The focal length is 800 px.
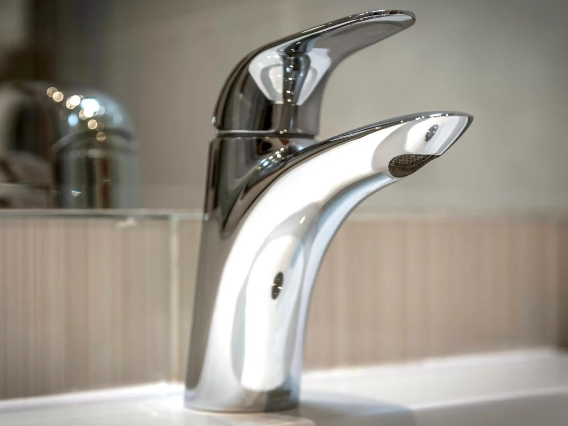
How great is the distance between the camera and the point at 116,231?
46cm

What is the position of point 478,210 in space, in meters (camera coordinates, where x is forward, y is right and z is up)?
(0.60, 0.15, 0.00)

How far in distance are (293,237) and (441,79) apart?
0.27 m

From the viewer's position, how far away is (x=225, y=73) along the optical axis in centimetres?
50

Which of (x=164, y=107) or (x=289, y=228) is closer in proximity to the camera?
(x=289, y=228)

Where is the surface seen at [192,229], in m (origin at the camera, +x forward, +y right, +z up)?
(0.48, -0.05, -0.01)

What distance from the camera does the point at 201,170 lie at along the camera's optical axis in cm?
49

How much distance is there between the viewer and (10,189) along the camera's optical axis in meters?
0.43

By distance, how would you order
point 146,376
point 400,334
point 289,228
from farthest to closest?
point 400,334 > point 146,376 > point 289,228

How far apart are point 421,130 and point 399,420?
0.55 ft

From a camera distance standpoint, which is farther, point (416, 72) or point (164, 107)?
point (416, 72)

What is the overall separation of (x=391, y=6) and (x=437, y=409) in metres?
0.30

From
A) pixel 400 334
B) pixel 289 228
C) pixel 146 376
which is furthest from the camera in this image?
pixel 400 334

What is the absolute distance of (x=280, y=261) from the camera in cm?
38

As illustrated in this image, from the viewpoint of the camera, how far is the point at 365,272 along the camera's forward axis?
548mm

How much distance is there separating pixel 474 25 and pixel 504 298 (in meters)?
0.21

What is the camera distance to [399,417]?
1.37 ft

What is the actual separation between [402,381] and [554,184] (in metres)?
0.24

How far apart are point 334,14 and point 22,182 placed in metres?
0.24

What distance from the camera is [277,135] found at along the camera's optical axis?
38 centimetres

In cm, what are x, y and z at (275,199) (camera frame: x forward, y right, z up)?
(37, 0, 1)

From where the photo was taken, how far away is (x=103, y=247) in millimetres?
455

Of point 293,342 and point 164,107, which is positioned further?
point 164,107
